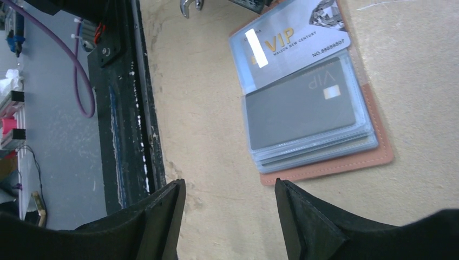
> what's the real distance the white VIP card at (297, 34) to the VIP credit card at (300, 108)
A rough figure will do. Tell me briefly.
Best guess: 6 cm.
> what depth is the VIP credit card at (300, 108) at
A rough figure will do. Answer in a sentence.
It's 18 cm away.
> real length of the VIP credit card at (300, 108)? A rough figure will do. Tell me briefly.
Maybe 9 cm.
